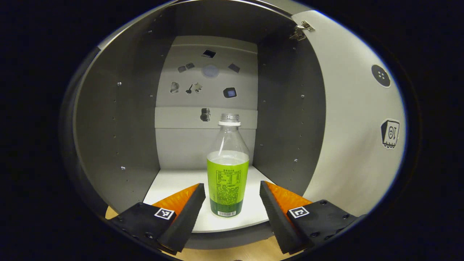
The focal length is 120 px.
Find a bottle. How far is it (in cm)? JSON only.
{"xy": [227, 158], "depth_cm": 14.1}
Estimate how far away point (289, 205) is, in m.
0.08
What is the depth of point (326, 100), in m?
0.15
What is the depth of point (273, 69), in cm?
29.5
